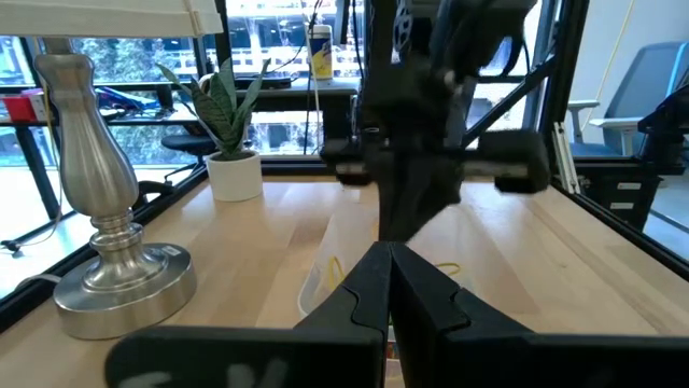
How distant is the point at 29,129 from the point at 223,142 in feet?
7.90

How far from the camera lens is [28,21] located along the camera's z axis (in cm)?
19.4

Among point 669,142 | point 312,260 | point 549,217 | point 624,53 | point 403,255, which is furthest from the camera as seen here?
point 624,53

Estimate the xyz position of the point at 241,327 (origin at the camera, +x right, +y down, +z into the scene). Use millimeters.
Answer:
(-102, 125, 335)

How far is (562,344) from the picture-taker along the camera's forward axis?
0.110 ft

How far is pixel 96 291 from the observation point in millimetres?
331

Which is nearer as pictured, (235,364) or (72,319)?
(235,364)

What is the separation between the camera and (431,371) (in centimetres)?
6.6

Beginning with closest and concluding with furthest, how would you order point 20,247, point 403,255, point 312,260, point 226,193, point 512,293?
point 403,255, point 512,293, point 312,260, point 226,193, point 20,247

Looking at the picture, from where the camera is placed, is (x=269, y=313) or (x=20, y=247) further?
(x=20, y=247)

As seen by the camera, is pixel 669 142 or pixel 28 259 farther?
pixel 28 259

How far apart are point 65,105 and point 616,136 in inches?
85.89

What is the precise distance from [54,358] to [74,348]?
1.5cm

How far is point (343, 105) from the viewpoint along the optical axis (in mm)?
1204

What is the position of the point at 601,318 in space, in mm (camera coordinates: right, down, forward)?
(248, 118, 337)

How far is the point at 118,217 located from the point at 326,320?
0.35 m

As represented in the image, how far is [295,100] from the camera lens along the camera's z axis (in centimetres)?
124.0

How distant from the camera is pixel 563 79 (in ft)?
2.21

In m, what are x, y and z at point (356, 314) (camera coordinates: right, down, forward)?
(0.002, 0.021, 0.063)

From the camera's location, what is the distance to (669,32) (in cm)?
220.1

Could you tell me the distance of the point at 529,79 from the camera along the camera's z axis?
693mm

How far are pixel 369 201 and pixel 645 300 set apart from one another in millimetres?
395

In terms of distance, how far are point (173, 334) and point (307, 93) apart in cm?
125.1
